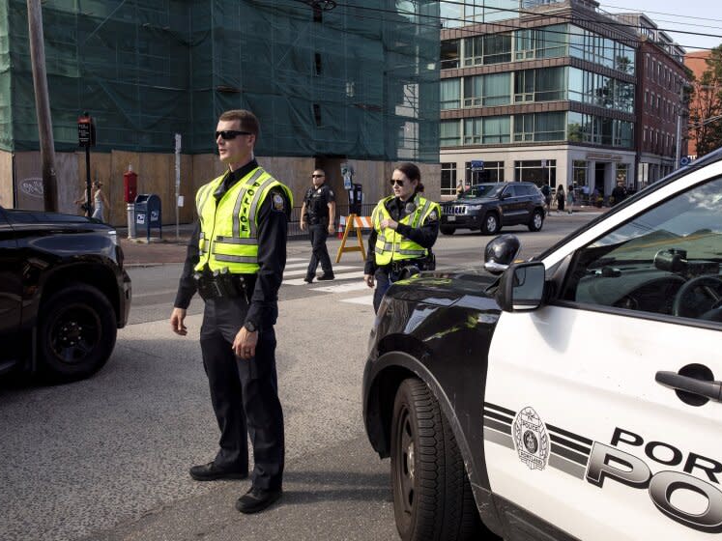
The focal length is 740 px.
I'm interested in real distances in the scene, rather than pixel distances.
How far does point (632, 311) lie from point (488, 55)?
55.2 metres

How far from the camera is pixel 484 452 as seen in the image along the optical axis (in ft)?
8.56

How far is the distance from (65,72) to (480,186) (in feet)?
47.2

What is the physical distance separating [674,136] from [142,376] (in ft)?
234

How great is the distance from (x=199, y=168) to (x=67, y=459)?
24.0 m

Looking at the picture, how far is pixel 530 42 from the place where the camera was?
51901mm

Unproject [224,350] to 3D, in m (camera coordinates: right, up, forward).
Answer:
(-0.70, -0.41, 3.80)

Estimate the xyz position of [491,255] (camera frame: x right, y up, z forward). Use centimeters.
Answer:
(65, 7, 366)

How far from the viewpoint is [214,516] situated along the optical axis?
3612mm

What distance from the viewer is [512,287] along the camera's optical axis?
7.94 ft

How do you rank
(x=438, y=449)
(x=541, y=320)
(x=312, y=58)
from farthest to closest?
(x=312, y=58) > (x=438, y=449) > (x=541, y=320)

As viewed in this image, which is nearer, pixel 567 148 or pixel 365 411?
pixel 365 411

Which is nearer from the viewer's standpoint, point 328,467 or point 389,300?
point 389,300

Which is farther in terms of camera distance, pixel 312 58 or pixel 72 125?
pixel 312 58

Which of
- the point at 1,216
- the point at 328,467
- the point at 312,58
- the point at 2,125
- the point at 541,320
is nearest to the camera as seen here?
the point at 541,320

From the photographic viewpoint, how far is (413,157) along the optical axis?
3682 cm

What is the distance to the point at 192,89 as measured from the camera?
2724 cm

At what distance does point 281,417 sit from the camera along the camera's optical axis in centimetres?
380

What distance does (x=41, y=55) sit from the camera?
52.4ft

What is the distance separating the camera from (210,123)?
26923 mm

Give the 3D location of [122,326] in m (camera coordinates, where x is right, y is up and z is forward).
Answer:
(-2.08, -0.49, 6.48)

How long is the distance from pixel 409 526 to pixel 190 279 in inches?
69.1

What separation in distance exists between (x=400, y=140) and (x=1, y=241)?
1252 inches
